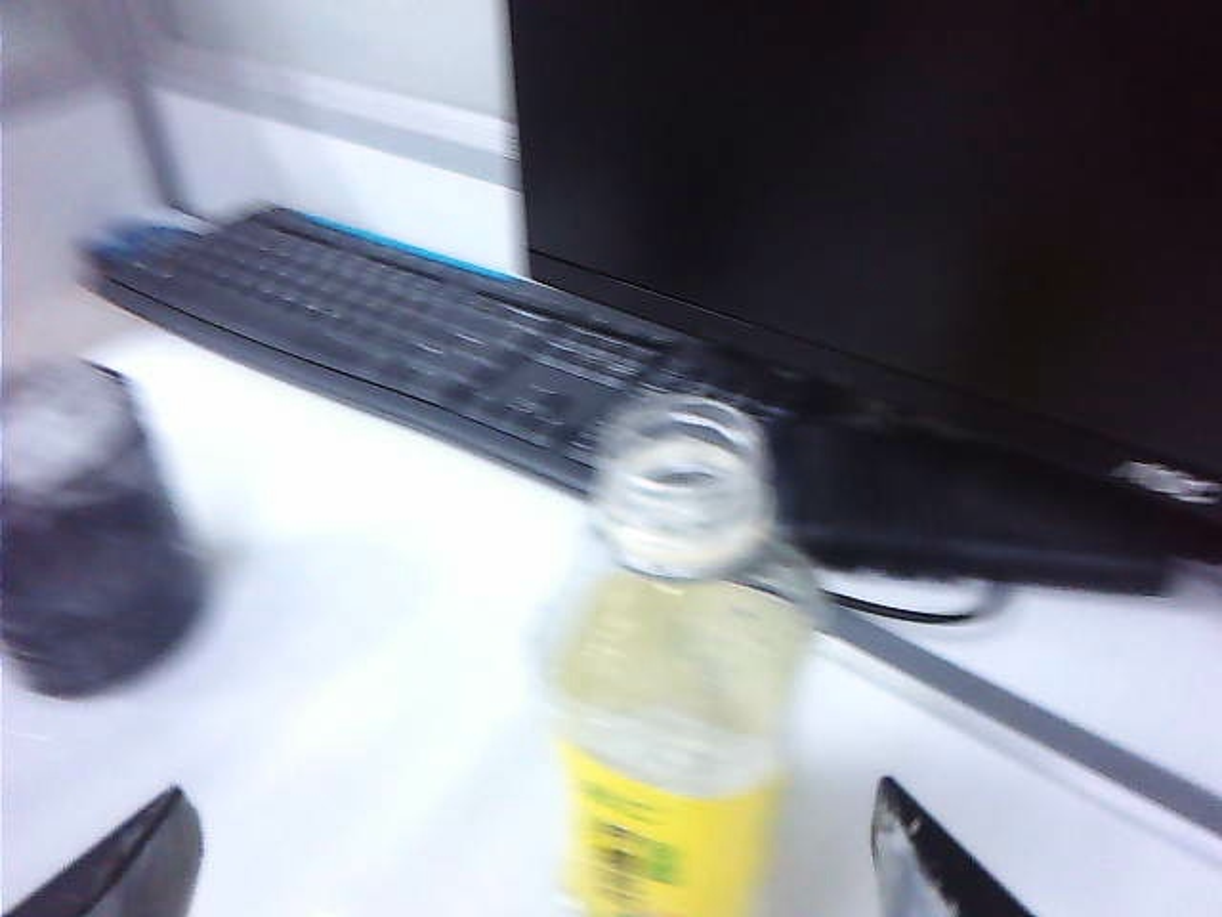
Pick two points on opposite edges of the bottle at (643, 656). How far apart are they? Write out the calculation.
Real span ≈ 5.2 cm
Edge pixels: (551, 638), (791, 687)
Apparent span = √((791 − 551)² + (687 − 638)²) = 245 px
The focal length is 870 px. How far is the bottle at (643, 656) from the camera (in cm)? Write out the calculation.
Distance from the camera = focal length × real span / apparent span = 870 × 5.2 / 245 = 18.5 cm
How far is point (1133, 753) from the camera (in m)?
0.29
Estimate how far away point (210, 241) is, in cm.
58.2
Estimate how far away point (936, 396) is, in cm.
30.8
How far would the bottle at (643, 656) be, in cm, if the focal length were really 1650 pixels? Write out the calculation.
Distance from the camera = focal length × real span / apparent span = 1650 × 5.2 / 245 = 35.0 cm
